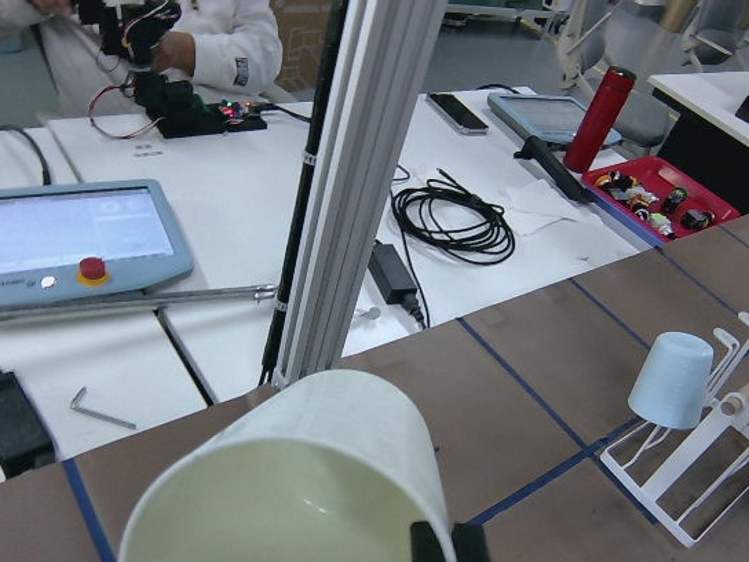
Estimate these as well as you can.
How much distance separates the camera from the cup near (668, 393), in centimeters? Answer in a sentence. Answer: The depth of the cup near (668, 393) is 66.7 centimeters.
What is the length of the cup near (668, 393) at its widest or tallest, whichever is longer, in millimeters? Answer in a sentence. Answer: Tip to tip, the cup near (668, 393) measures about 102 millimeters.
